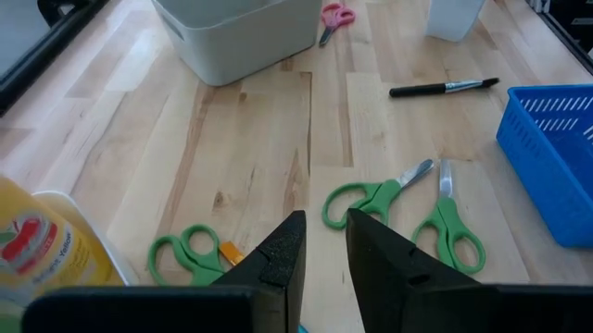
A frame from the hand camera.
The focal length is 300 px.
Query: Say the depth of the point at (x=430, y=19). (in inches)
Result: 16.7 inches
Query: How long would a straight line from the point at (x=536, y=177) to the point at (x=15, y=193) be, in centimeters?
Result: 36.4 centimeters
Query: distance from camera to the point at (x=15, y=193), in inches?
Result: 5.7 inches
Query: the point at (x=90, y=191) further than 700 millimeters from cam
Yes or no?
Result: no
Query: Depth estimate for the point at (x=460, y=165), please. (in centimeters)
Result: 30.0 centimeters
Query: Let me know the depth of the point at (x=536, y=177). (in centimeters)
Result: 26.0 centimeters
